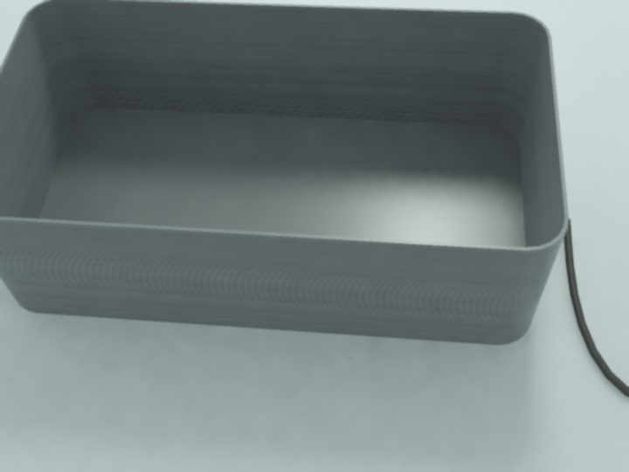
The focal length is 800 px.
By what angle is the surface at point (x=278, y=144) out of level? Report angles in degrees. 0
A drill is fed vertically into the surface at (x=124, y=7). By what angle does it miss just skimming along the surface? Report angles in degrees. 0
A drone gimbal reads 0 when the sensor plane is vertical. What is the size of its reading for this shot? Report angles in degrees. 56
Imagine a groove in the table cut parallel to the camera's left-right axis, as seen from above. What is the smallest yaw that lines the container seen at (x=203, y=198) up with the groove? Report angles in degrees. 6
